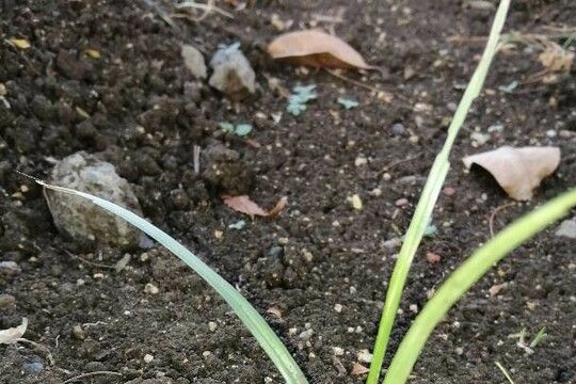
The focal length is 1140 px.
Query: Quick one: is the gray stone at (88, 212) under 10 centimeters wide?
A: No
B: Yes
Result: B: Yes
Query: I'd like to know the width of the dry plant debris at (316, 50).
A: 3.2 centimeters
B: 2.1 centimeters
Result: B: 2.1 centimeters
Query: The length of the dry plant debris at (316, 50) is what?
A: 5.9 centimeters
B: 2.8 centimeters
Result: A: 5.9 centimeters
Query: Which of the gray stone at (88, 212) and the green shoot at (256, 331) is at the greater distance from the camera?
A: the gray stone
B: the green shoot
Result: A: the gray stone
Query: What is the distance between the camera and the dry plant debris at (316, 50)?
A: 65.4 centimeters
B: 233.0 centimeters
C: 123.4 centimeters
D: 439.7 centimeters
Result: A: 65.4 centimeters
